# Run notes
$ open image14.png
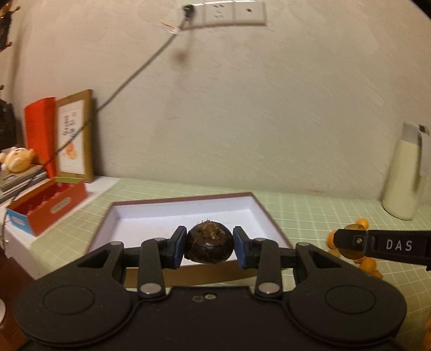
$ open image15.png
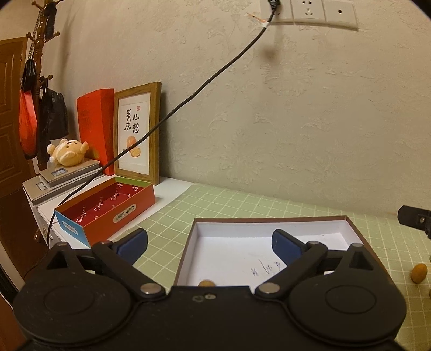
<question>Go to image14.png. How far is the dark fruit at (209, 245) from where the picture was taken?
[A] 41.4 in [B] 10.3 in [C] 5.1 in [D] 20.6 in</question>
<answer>[C] 5.1 in</answer>
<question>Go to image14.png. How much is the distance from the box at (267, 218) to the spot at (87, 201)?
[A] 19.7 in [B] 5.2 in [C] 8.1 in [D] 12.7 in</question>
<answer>[A] 19.7 in</answer>
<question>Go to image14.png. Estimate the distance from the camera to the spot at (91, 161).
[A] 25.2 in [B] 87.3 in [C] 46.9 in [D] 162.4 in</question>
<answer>[A] 25.2 in</answer>
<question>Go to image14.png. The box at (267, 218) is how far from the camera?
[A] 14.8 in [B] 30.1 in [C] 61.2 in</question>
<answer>[A] 14.8 in</answer>
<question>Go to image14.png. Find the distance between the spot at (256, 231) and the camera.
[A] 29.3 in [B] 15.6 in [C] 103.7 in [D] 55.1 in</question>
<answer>[B] 15.6 in</answer>
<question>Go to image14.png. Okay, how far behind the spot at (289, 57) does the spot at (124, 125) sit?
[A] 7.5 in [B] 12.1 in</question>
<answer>[A] 7.5 in</answer>
